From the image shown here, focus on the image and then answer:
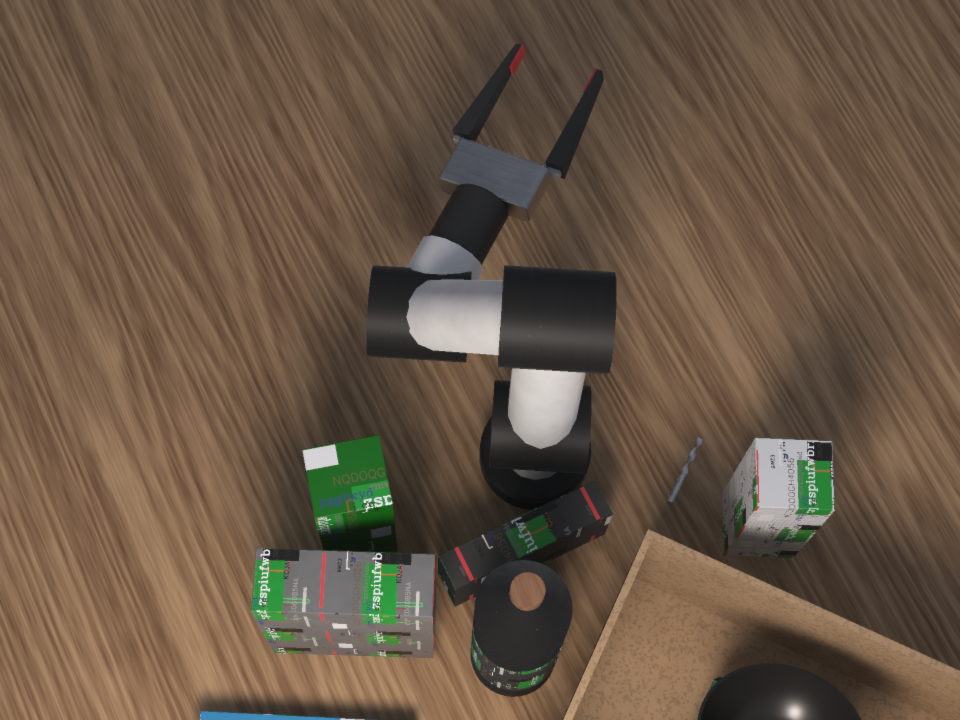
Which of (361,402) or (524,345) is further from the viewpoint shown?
(361,402)

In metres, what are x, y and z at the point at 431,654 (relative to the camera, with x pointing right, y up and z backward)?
(-0.049, -0.298, -1.684)

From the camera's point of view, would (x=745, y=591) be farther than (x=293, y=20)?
No

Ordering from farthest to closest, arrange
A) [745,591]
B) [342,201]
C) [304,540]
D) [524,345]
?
[342,201], [304,540], [745,591], [524,345]

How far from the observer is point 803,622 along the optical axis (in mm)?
1602

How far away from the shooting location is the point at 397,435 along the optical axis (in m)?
1.79

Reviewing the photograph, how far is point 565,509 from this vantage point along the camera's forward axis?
167.2 cm

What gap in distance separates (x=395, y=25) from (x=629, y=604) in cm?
73.3

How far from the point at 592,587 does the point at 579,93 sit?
22.89 inches

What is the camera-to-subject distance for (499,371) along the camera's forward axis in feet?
5.95

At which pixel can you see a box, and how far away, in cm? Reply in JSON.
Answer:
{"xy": [351, 496], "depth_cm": 153.2}

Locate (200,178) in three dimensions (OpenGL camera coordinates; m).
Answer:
(-0.317, 0.206, -1.885)

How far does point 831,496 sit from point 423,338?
0.41 m

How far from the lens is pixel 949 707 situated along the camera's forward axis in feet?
5.38

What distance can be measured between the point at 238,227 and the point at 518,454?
0.45 metres

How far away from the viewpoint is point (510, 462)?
165.4cm

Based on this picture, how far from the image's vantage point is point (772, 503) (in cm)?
156.4

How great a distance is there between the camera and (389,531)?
63.91 inches
